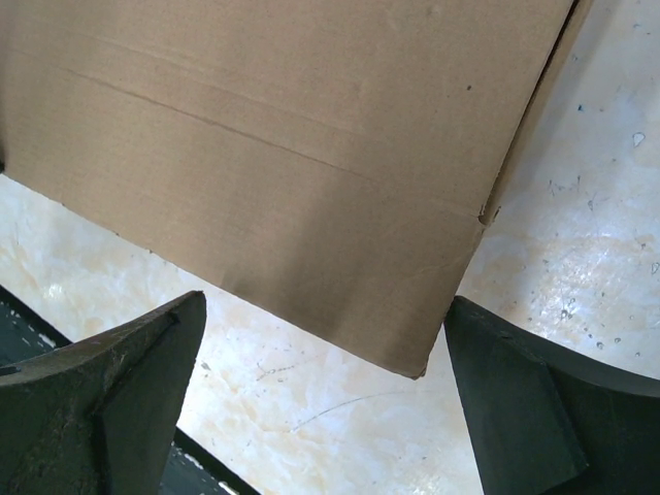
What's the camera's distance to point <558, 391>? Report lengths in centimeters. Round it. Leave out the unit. 8
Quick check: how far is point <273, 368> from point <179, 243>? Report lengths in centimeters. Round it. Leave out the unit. 13
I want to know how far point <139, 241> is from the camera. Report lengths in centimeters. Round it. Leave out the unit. 17
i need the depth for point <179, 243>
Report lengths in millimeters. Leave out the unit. 164
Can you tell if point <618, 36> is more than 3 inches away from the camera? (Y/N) Y
